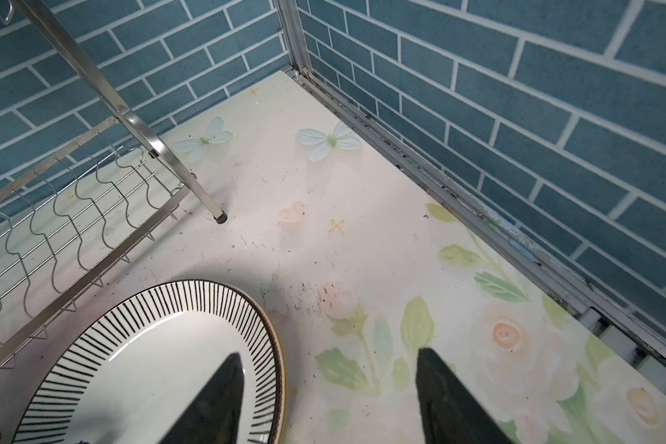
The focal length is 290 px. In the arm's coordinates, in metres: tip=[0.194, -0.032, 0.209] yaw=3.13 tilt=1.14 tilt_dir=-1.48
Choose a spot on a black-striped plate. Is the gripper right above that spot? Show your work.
Black-striped plate: pixel (158, 358)
Where the gripper would land: (372, 411)
Error right in the image ≈ -0.223 m
Error up in the image ≈ 0.042 m
Image right, in the arm's axes = (cos(yaw), sin(yaw)) = (cos(3.13), sin(3.13)) = (-1.000, 0.012)
Image up, in the arm's axes = (-sin(yaw), cos(yaw)) = (-0.012, -1.000)
Move = error right * image right + error up * image up = -0.223 * (-1.000, 0.012) + 0.042 * (-0.012, -1.000) = (0.222, -0.045) m
Goal = tip + move = (0.194, -0.032) + (0.222, -0.045) = (0.416, -0.077) m
Length of the move = sqrt(0.222^2 + (-0.045)^2) = 0.227 m
Lined up (within 0.02 m)? 0.227 >= 0.02, so no
